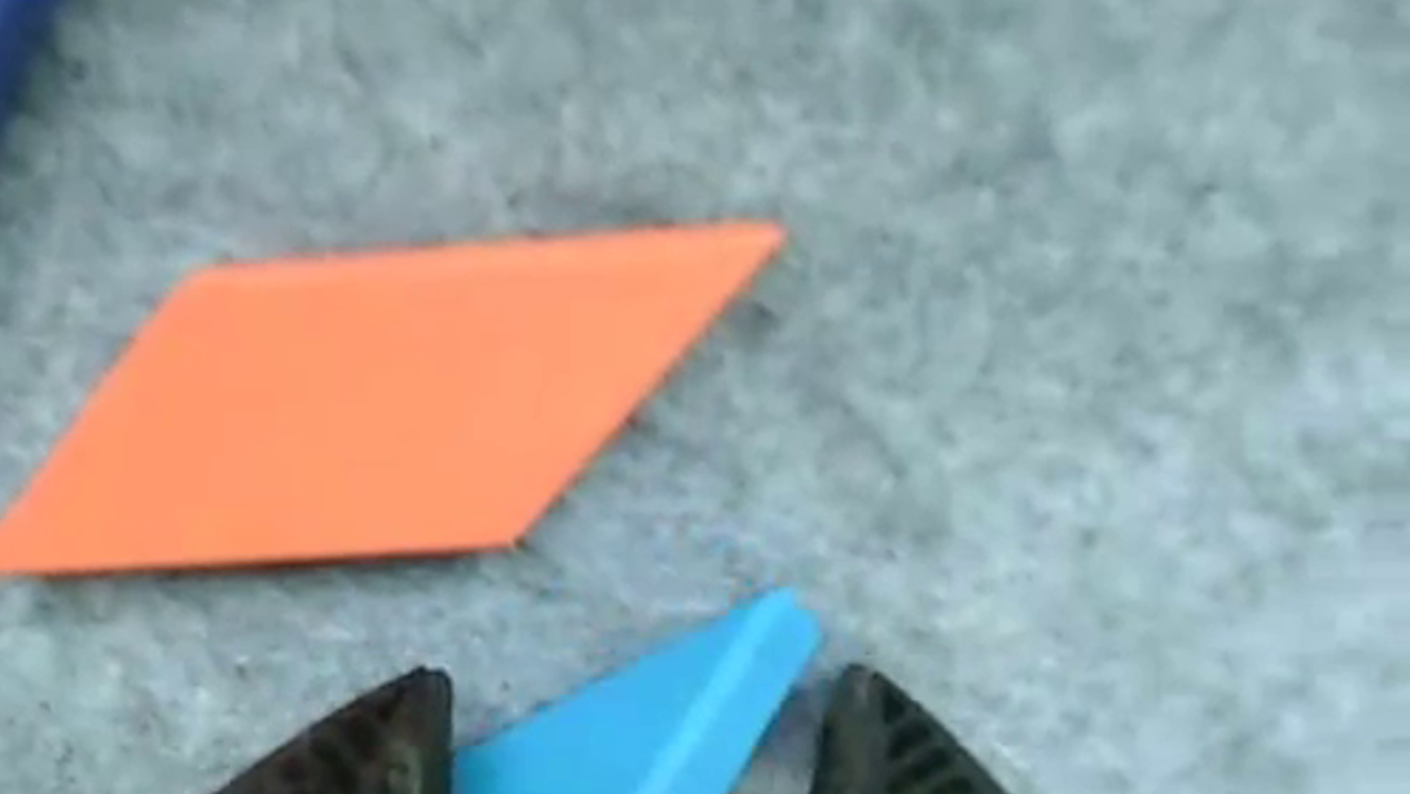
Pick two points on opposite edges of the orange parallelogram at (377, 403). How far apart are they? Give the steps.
Actual size ≈ 2.5 cm
Opposite edges: (365, 254), (390, 553)
Size in the image = √((390 − 365)² + (553 − 254)²) = 300 px
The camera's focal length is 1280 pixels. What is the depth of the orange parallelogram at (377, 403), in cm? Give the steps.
Depth = focal length × actual size / size in the image = 1280 × 2.5 / 300 = 10.7 cm
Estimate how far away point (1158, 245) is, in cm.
10.8
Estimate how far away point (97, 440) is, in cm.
10.9
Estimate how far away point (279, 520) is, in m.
0.109
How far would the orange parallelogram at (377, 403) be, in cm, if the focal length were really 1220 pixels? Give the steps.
Depth = focal length × actual size / size in the image = 1220 × 2.5 / 300 = 10.2 cm
